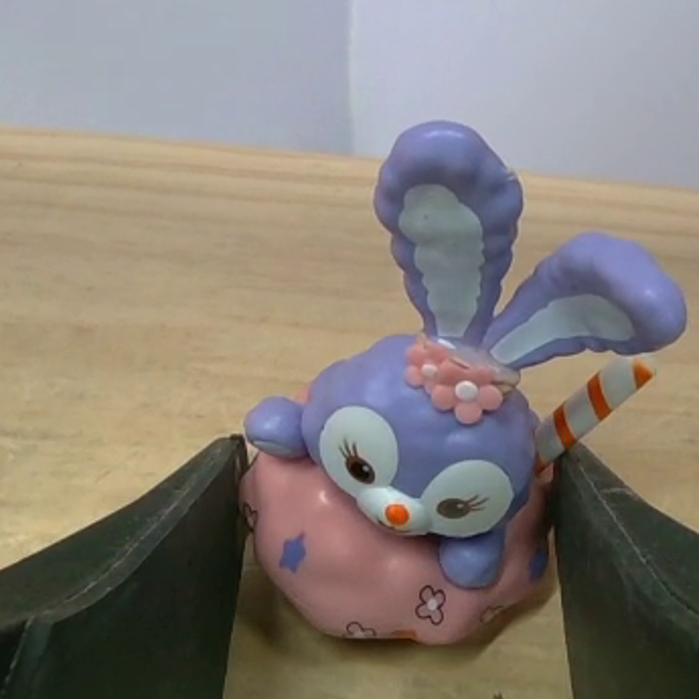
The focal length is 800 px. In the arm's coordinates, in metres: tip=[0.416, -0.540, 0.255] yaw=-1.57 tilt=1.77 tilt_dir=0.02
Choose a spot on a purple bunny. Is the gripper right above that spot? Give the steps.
Purple bunny: at (420, 424)
Going straight down, the gripper lands at: (398, 522)
Offset right in the picture ≈ 0.002 m
Offset up in the picture ≈ -0.025 m (as if seen from straight overhead; perspective puts the point's pixel above the landing spot)
Picture right, in the arm's axes = (cos(yaw), sin(yaw)) = (cos(-1.57), sin(-1.57)) = (0.001, -1.000)
Picture up, in the arm's axes = (-sin(yaw), cos(yaw)) = (1.000, 0.001)
Move = offset right × picture right + offset up × picture up = 0.002 × (0.001, -1.000) + (-0.025) × (1.000, 0.001) = (-0.025, -0.002) m
New position = tip + move = (0.416, -0.540) + (-0.025, -0.002) = (0.391, -0.542) m
Length of the move = √((-0.025)² + (-0.002)²) = 0.025 m
Lined up (within 0.02 m)? 0.025 ≥ 0.02, so no
